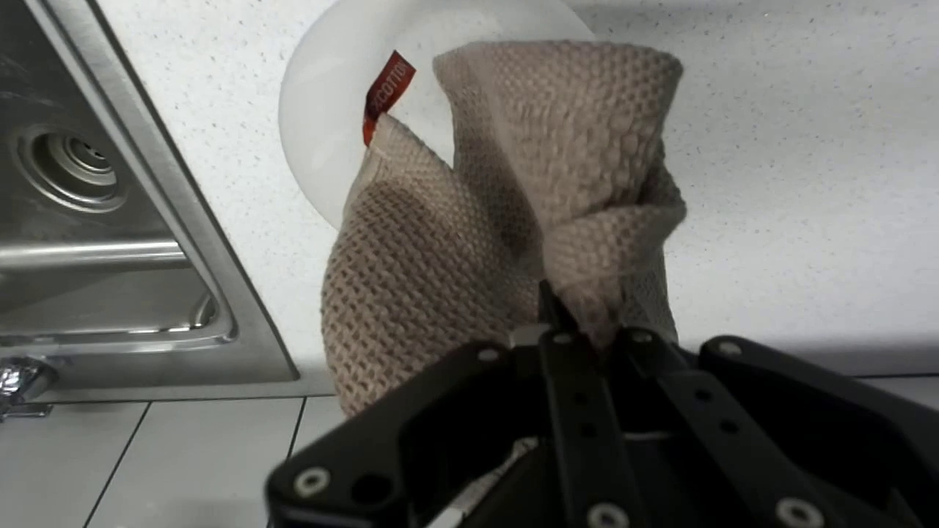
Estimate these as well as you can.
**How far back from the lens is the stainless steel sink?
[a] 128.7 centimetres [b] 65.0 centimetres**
b

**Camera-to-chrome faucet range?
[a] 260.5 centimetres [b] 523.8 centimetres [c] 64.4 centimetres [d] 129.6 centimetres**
c

